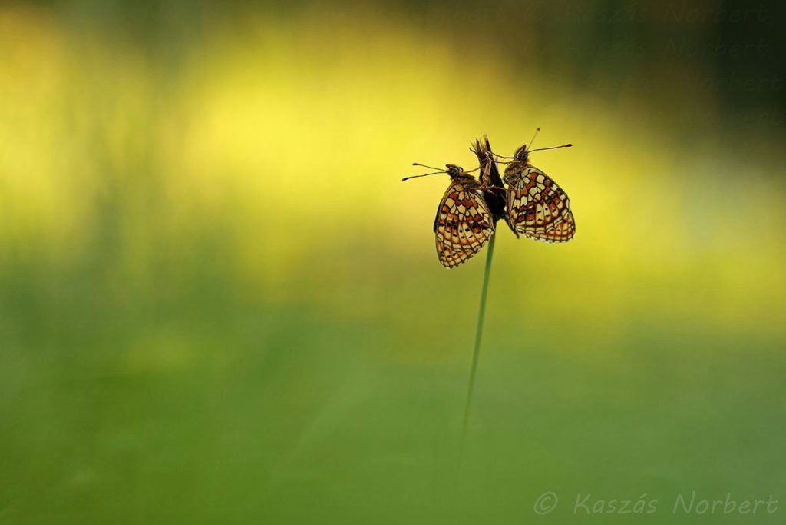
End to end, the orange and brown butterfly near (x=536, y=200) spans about 23 millimeters.
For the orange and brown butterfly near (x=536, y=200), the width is 15 millimeters.
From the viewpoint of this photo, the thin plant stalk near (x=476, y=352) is 264 millimeters away.
